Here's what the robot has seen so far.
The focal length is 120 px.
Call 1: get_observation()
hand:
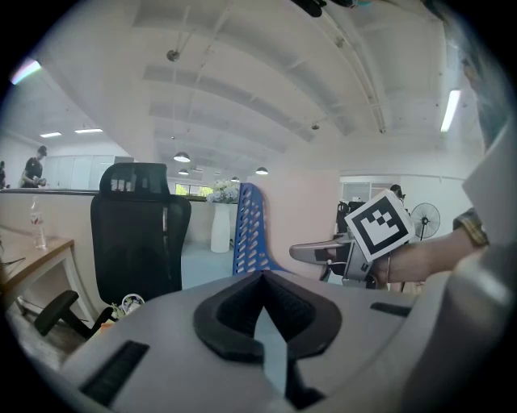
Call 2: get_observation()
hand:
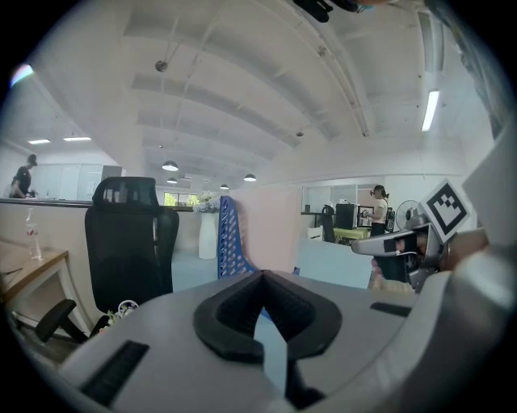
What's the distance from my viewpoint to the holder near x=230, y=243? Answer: From the viewpoint of this photo, the holder near x=230, y=243 is 1.1 ft away.
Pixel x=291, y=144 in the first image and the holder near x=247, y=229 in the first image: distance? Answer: The Euclidean distance from pixel x=291, y=144 in the first image to the holder near x=247, y=229 in the first image measures 16.1 ft.
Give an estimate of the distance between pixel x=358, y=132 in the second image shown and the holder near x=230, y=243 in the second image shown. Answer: distance from pixel x=358, y=132 in the second image shown to the holder near x=230, y=243 in the second image shown is roughly 14.7 ft
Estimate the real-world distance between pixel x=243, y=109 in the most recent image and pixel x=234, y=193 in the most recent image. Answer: From pixel x=243, y=109 in the most recent image to pixel x=234, y=193 in the most recent image it is 11.5 ft.
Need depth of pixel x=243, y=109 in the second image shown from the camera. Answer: From where the picture was taken, pixel x=243, y=109 in the second image shown is about 8.9 ft away.
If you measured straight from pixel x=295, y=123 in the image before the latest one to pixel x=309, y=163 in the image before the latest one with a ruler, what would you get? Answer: The Euclidean distance from pixel x=295, y=123 in the image before the latest one to pixel x=309, y=163 in the image before the latest one measures 4.9 ft.
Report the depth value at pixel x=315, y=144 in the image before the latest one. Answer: In camera coordinates, pixel x=315, y=144 in the image before the latest one has a depth of 12.7 ft.
